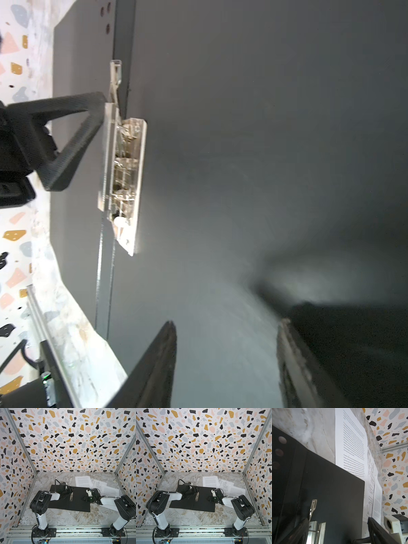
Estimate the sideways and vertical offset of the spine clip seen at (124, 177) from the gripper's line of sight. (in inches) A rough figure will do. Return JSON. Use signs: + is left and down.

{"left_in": 3, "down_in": -1}

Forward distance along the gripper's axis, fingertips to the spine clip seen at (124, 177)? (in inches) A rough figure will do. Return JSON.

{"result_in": 5}

